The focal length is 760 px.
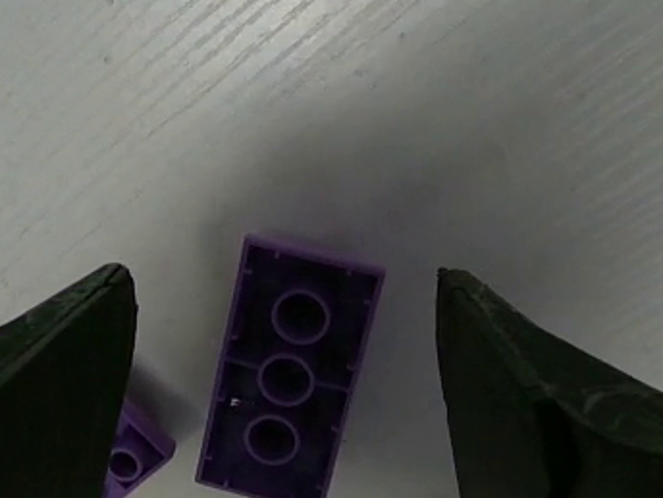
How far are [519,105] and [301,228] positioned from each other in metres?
0.059

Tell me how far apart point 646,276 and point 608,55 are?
5.3 cm

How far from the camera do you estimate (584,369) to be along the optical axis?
0.311ft

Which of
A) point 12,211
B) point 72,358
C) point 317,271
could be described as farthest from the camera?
point 12,211

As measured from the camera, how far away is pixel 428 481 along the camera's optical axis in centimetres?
20.2

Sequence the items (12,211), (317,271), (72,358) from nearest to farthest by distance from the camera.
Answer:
(72,358) < (317,271) < (12,211)

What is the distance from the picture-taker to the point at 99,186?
0.186 m

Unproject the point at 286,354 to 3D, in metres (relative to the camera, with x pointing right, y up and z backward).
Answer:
(-0.010, -0.023, -0.171)

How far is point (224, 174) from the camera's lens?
18.2 centimetres

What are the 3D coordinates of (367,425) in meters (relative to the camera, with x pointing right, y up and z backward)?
(0.009, -0.045, -0.199)

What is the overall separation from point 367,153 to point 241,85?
0.033 metres

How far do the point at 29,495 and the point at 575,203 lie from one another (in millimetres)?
131

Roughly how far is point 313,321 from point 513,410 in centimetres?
8.4

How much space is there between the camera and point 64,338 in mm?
108

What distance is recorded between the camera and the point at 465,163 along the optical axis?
0.579ft

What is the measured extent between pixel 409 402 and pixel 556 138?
2.96 inches

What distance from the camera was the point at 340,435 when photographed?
0.176m

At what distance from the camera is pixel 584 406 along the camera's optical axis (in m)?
0.082

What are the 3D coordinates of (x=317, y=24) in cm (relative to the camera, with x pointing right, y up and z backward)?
(-0.3, 5.1, -17.0)

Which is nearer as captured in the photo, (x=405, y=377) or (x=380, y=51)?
(x=380, y=51)

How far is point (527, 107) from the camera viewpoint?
0.172 meters

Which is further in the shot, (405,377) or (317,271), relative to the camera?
(405,377)

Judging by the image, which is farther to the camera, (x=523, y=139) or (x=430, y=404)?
(x=430, y=404)
